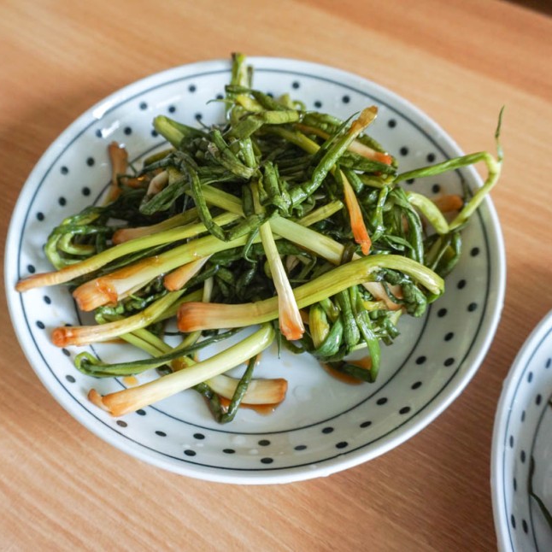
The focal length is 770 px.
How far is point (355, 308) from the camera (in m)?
0.277
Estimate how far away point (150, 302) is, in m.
0.296
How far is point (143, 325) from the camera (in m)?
0.290
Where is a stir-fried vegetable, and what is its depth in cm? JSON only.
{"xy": [255, 249], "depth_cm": 28.4}
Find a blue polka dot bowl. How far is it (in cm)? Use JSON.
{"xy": [312, 393], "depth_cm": 29.0}
